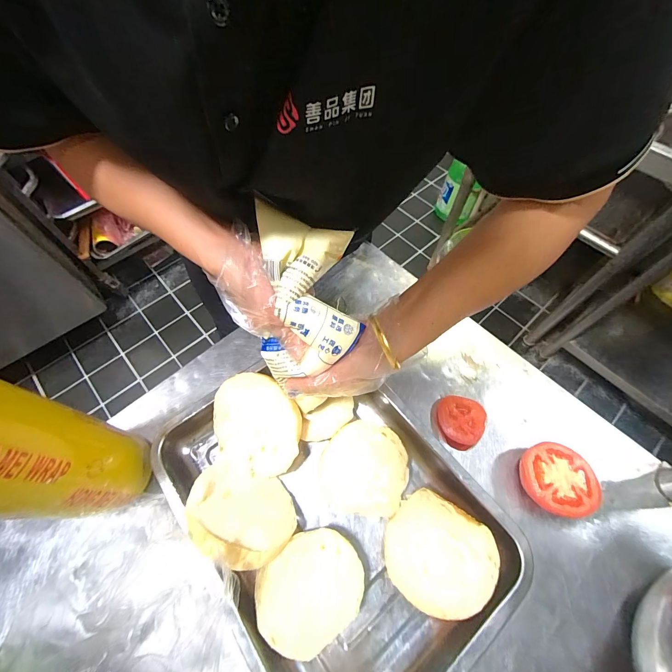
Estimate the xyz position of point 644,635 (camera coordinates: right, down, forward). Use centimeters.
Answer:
(26.8, 26.0, 27.8)

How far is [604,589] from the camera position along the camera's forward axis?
0.32m

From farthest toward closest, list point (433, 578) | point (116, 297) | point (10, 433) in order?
point (116, 297), point (433, 578), point (10, 433)

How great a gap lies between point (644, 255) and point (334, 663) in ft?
3.68

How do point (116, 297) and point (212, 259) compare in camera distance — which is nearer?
point (212, 259)

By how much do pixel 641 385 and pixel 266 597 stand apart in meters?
1.42

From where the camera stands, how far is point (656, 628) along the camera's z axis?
0.895 feet

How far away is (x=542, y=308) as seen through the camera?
4.545 ft

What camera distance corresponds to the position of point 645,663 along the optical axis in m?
0.27

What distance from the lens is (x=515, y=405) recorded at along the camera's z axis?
1.397ft

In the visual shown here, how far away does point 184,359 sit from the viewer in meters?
1.30

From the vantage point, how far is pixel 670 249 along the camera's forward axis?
31.60 inches

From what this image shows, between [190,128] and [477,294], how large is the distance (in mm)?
252

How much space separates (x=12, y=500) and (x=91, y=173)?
10.81 inches

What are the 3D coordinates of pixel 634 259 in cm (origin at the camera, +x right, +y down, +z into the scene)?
(80.4, -20.6, 86.1)

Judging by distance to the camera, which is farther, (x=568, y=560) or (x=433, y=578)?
(x=568, y=560)

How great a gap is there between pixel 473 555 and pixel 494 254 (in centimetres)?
27.8

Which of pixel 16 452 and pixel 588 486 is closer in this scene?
pixel 16 452

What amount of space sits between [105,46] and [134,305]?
1462 mm

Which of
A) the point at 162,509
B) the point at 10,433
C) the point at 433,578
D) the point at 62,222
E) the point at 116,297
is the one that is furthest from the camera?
the point at 116,297

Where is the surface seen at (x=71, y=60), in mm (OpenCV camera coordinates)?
(-148, -154, 179)

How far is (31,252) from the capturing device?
157.1cm

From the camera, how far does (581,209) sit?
0.26 metres
